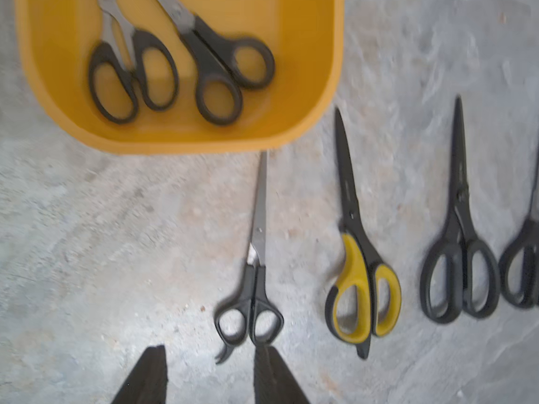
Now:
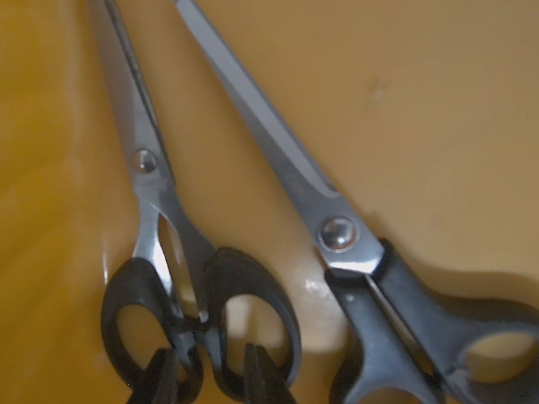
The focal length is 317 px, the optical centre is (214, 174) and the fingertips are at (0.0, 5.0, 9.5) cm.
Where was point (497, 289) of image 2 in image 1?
[241, 35]
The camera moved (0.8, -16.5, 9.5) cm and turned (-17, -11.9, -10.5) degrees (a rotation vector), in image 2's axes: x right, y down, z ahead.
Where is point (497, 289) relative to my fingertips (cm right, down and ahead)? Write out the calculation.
In image 1: (241, 35)
Lens distortion: small, but non-square pixels can throw off triangulation
Depth: about 8.5 cm
Right of the camera: about 7.6 cm
Down from the camera: about 2.9 cm
From the fingertips = (right, down, depth) - fingertips = (7.6, 2.9, 8.5) - (0.0, 5.0, 9.5) = (7.6, -2.1, -1.0) cm
Would the fingertips close on that exact spot? no
